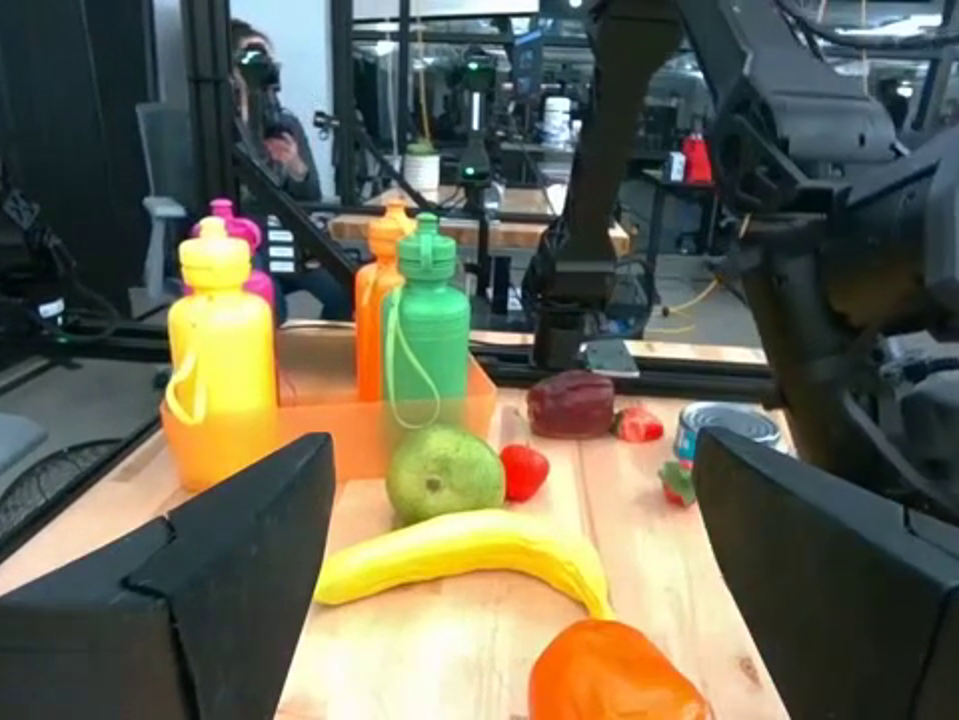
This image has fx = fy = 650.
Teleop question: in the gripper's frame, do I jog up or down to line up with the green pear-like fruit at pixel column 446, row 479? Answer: The gripper should go down.
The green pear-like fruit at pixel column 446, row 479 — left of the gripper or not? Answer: yep
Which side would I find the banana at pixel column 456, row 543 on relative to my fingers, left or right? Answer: From what I can see, left.
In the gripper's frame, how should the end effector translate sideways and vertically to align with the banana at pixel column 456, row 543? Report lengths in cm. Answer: It's 1.9 cm to the left and 19.0 cm down.
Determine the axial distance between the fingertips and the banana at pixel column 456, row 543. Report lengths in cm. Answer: About 23.3 cm, forward only.
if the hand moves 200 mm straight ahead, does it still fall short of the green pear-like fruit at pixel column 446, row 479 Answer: yep
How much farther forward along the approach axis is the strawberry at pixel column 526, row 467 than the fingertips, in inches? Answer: The strawberry at pixel column 526, row 467: 13.1 in.
